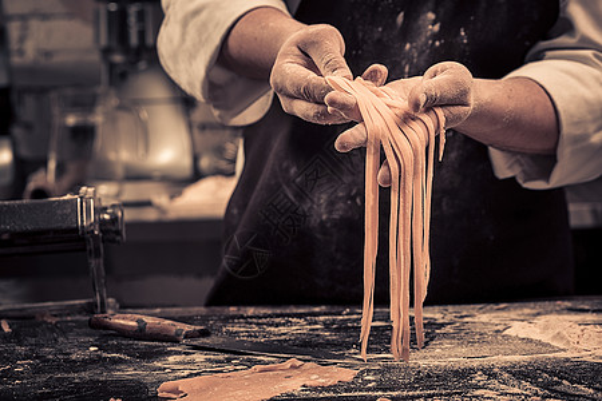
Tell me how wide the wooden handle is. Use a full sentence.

To fit around the wooden handle, the fingers should spread 24 mm.

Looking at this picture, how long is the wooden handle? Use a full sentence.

The true length of the wooden handle, not its pixel size, is 125 mm.

